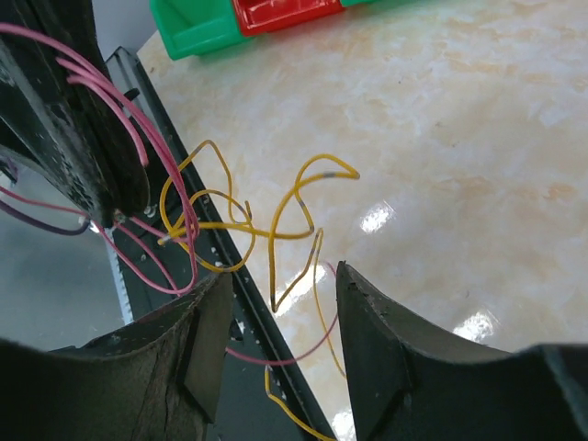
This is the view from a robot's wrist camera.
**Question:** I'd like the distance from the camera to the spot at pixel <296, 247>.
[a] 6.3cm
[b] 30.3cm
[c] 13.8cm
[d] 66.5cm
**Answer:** b

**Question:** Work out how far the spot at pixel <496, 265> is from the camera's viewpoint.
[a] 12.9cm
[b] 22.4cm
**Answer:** b

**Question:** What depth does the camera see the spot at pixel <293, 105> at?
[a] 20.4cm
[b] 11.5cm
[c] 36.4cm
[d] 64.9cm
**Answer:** c

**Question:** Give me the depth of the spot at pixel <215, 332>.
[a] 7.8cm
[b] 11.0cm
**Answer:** b

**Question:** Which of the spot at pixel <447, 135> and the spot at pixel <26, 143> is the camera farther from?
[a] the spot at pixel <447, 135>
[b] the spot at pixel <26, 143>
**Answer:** a

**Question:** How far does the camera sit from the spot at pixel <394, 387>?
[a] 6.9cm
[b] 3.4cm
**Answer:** a

